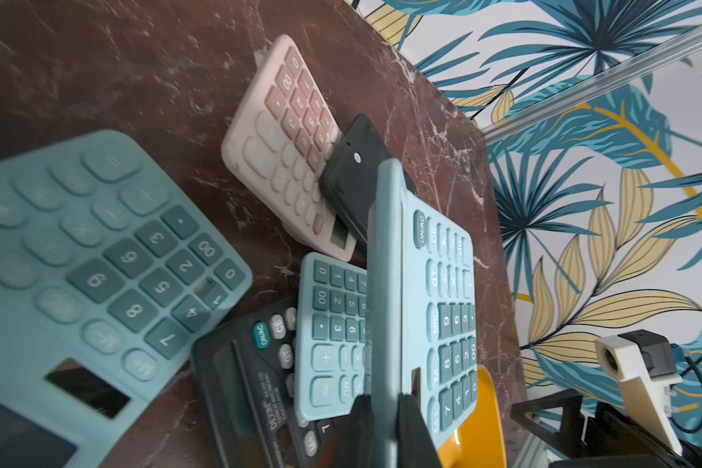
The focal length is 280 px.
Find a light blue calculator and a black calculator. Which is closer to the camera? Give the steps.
Light blue calculator: at (114, 274), depth: about 14.7 cm
Black calculator: at (269, 444), depth: about 18.5 cm
Compare the depths: 14.7 < 18.5
Answer: light blue calculator
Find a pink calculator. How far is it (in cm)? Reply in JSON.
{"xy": [282, 135], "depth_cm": 20.1}
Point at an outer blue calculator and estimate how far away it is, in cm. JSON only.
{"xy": [332, 289], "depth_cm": 24.1}
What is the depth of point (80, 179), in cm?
14.5
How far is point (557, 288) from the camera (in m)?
0.710
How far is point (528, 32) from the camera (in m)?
0.518
